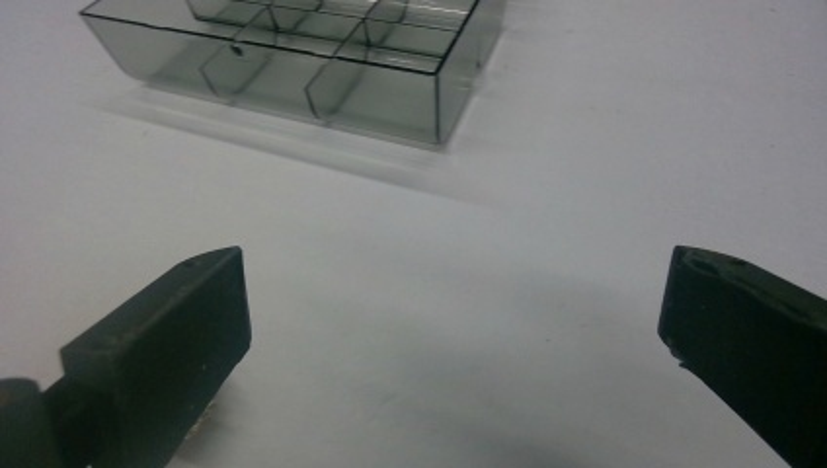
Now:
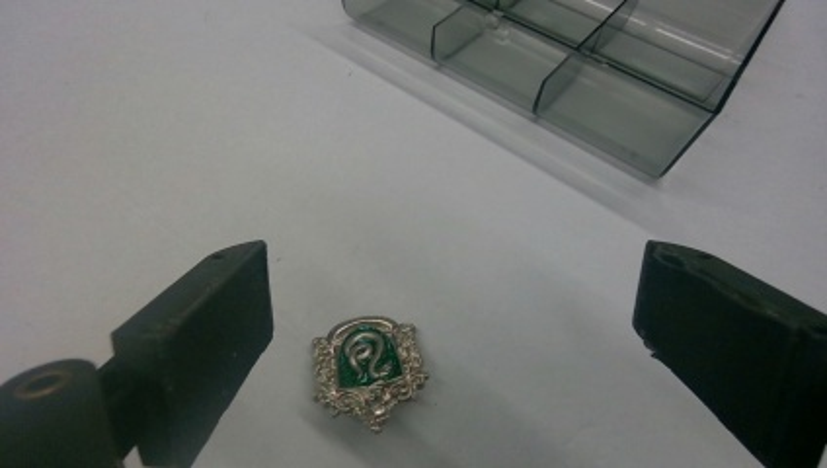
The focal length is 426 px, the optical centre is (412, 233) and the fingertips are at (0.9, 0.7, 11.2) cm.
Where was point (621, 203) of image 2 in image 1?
[413, 177]
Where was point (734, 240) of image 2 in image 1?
[518, 179]
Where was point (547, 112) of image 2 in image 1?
[335, 114]
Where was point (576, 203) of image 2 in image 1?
[371, 190]
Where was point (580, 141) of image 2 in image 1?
[370, 132]
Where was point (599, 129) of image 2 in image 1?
[385, 116]
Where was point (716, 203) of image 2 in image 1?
[501, 150]
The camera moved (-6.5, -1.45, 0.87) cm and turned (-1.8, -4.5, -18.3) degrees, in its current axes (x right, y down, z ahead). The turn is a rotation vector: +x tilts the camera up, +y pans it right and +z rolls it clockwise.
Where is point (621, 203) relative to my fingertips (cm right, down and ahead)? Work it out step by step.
In image 1: (413, 177)
Lens distortion: small
With the camera's turn undone = (413, 177) rotated by (1.8, 4.5, 18.3) degrees = (466, 172)
Disparity in x = 466 - 621 = -155 px
Pixels from centre = 466 - 412 = 54 px
Depth = (focal length * move right - pixels from centre * move ahead) / disparity = (426 * (-6.5) - 54 * 0.87) / (-155) = (-2769 - 46.98) / (-155) = -2815.98 / (-155) = 18.2 cm
Right of the camera = (x - centre x) * depth / focal length = (621 - 412) * 18.2 / 426 = 8.9 cm
Down from the camera = (y - centre y) * depth / focal length = (203 - 233) * 18.2 / 426 = -1.3 cm
From the fingertips = (right, down, depth) - fingertips = (8.9, -1.3, 18.2) - (0.9, 0.7, 11.2) = (8.0, -2.0, 7.0) cm
Between the fingers? no
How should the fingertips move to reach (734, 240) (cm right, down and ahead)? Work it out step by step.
In image 1: (518, 179)
Lens distortion: small
With the camera's turn undone = (518, 179) rotated by (1.8, 4.5, 18.3) degrees = (568, 207)
Disparity in x = 568 - 734 = -166 px
Pixels from centre = 568 - 412 = 156 px
Depth = (focal length * move right - pixels from centre * move ahead) / disparity = (426 * (-6.5) - 156 * 0.87) / (-166) = (-2769 - 135.72) / (-166) = -2904.72 / (-166) = 17.5 cm
Right of the camera ~ 13.4 cm
Down from the camera ~ 0.3 cm
From the fingertips = (right, down, depth) - fingertips = (13.4, 0.3, 17.5) - (0.9, 0.7, 11.2) = (12.5, -0.4, 6.3) cm
Between the fingers? no
